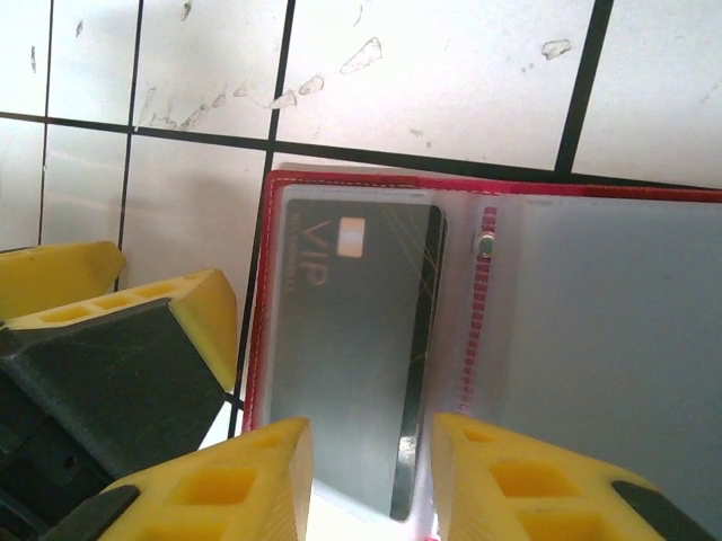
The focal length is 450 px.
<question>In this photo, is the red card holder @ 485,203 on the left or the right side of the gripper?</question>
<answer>Right</answer>
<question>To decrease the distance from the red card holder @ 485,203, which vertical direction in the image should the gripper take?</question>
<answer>Up</answer>
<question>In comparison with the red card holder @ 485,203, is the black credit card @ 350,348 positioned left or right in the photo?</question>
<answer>Left</answer>
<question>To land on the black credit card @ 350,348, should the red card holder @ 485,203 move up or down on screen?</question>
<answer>Down</answer>
